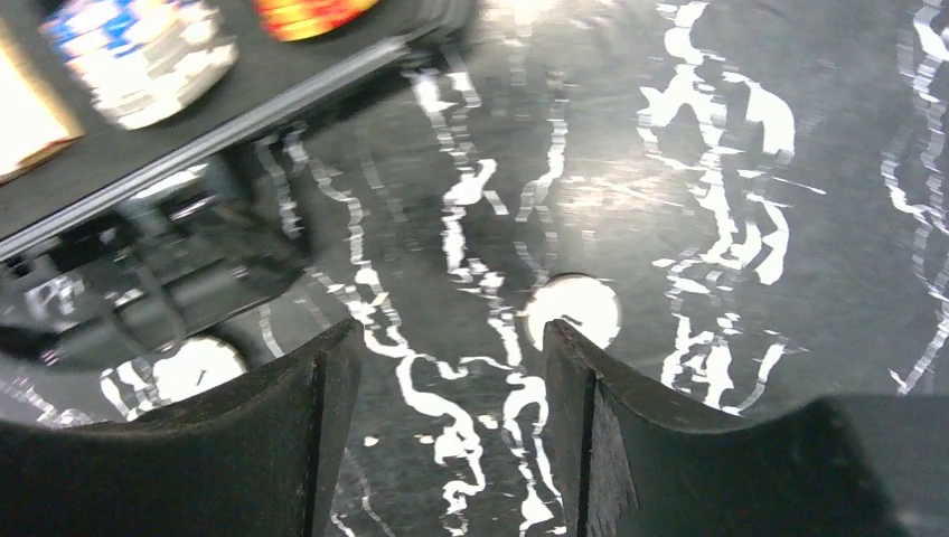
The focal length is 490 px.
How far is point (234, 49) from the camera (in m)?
0.126
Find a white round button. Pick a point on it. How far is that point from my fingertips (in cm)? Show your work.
Where the fingertips would meet: at (449, 331), depth ≈ 14.9 cm
White round button: at (574, 299), depth ≈ 20.5 cm
Ahead = object depth − fingertip depth = 20.5 − 14.9 = 5.6 cm
Right of the fingertips ≈ 5.0 cm
Down from the fingertips ≈ -0.7 cm
Straight-line distance = √(ahead² + right² + down²) = √(5.6² + 5.0² + (-0.7)²) = 7.5 cm
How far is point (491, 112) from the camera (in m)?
0.180
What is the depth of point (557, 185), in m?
0.190
